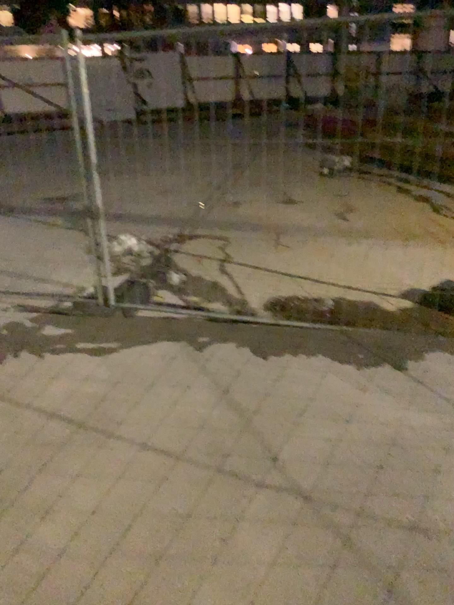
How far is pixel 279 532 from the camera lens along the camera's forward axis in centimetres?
177

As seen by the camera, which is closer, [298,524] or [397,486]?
[298,524]

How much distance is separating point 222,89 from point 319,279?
2.01 metres

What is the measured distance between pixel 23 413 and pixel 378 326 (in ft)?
7.74

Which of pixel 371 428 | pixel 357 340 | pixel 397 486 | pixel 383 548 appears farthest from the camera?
pixel 357 340

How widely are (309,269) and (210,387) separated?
217 centimetres

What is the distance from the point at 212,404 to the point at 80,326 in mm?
1502

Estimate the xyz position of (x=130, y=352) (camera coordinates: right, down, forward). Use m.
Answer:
(-0.60, 0.35, 3.16)

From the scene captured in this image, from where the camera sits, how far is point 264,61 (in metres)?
2.78

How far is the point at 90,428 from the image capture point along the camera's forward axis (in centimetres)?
243

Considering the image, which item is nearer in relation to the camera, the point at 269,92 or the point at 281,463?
the point at 281,463

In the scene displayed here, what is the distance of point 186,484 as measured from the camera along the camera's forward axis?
202 centimetres

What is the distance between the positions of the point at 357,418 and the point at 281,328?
3.49ft

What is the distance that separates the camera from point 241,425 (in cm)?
236

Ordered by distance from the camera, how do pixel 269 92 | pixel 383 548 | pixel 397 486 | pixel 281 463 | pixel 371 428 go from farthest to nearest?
pixel 269 92
pixel 371 428
pixel 281 463
pixel 397 486
pixel 383 548

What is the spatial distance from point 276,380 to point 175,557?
3.87 feet

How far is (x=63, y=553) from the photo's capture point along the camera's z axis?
1.75 metres

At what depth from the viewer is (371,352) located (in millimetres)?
2939

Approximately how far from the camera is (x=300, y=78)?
2777mm

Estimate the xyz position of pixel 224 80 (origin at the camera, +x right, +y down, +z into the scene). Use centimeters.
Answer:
(-1, -125, 292)

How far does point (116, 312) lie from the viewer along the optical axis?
3842 millimetres

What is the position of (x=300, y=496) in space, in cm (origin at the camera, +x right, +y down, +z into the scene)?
(28, 77, 192)
